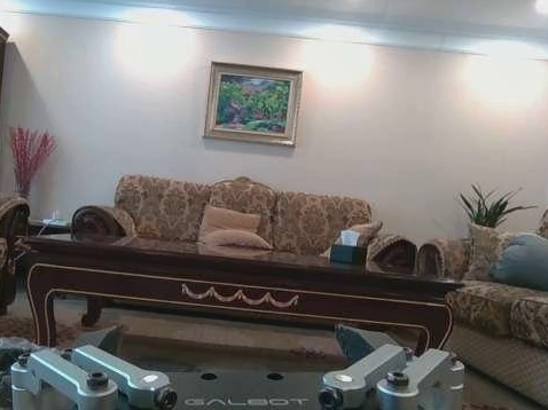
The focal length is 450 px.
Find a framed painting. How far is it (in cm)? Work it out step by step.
Position in the image: (253, 101)
Opposite edges: (209, 99), (296, 108)
Span in the image = sqrt((296 - 209)**2 + (108 - 99)**2) = 87 px
Real span ~ 75.8 cm
Depth = focal length * real span / span in the image = 450 * 75.8 / 87 = 392.1 cm
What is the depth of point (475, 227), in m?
2.525
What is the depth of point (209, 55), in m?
3.870
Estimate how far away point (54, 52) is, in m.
3.901
